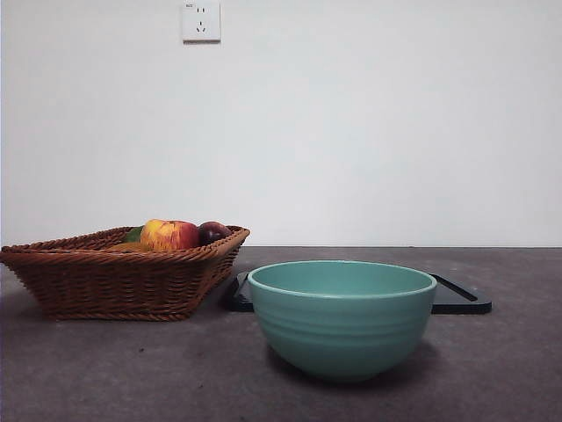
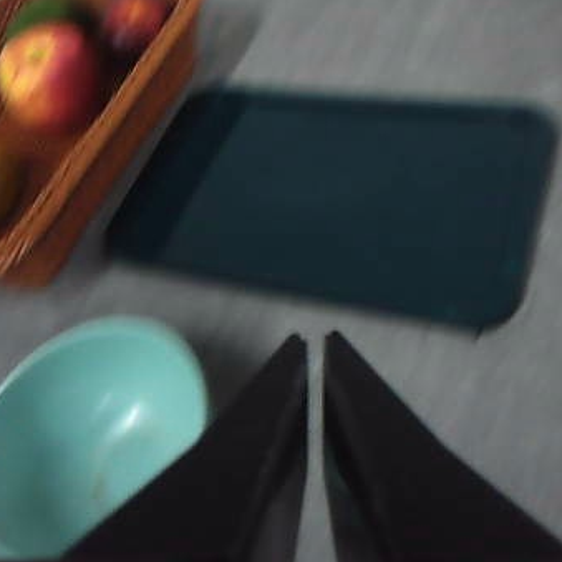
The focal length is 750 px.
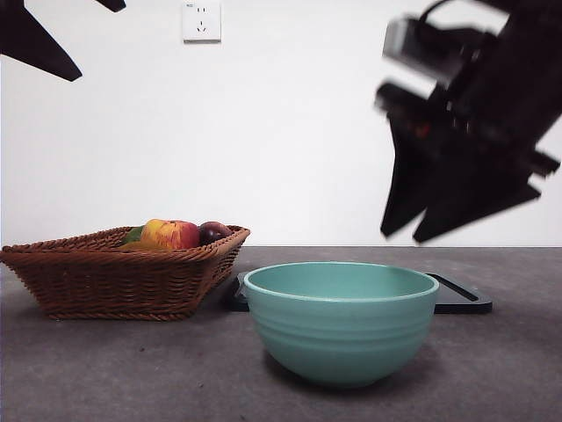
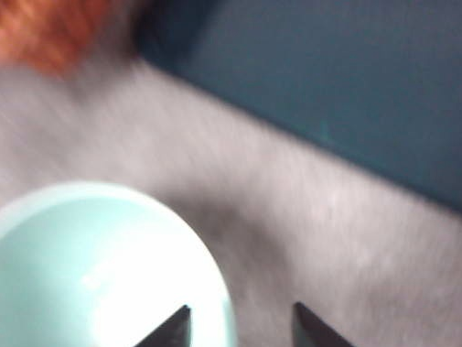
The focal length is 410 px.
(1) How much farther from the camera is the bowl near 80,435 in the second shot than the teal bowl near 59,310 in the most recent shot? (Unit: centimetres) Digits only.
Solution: 19.3
